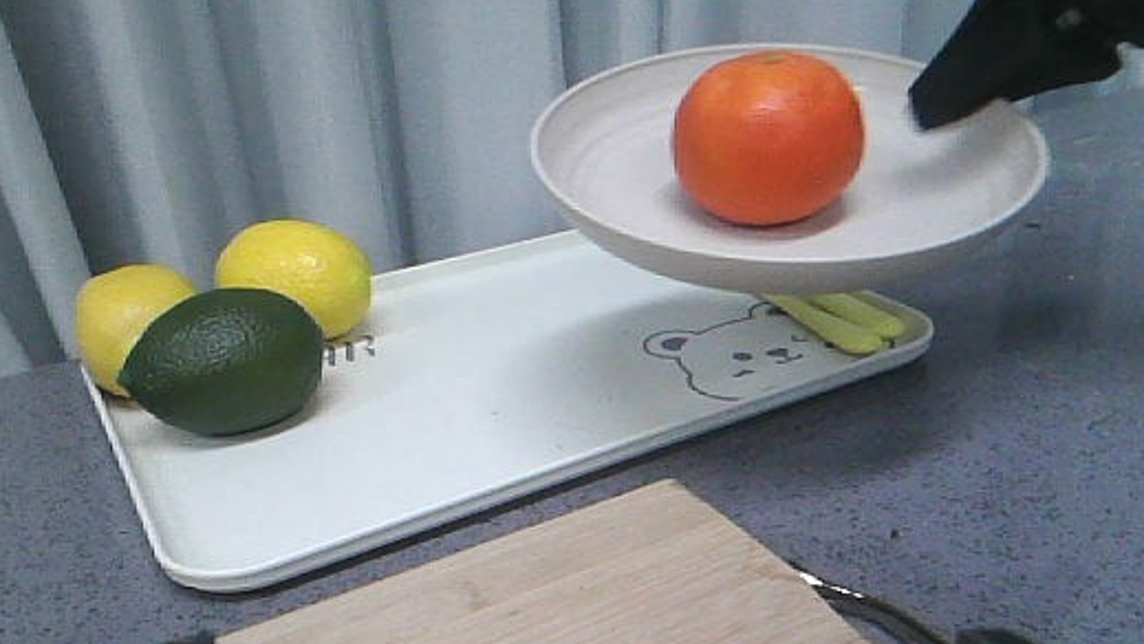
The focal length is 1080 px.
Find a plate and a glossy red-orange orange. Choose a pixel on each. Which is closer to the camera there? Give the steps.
Plate: at (935, 192), depth ≈ 43.7 cm
Glossy red-orange orange: at (768, 124), depth ≈ 38.5 cm
Compare the depths: 38.5 < 43.7
Closer: glossy red-orange orange
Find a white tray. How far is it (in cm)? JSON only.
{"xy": [514, 369], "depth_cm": 54.3}
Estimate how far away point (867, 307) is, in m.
0.567
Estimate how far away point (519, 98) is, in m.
0.683
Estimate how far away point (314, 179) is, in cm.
64.4
